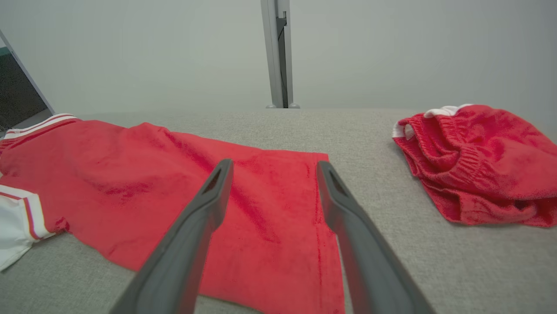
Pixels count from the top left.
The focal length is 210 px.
* **the spot at (491, 130) observed depth:** 0.216 m
* **camera-to-spot at (413, 27) distance:** 0.526 m
* **deeper of the spot at (383, 274) and the spot at (473, 296):** the spot at (473, 296)
* **camera-to-spot at (316, 274) distance:** 0.140 m
* **depth of the spot at (347, 92):** 0.652 m
* **the spot at (303, 240) distance from lens:** 0.158 m
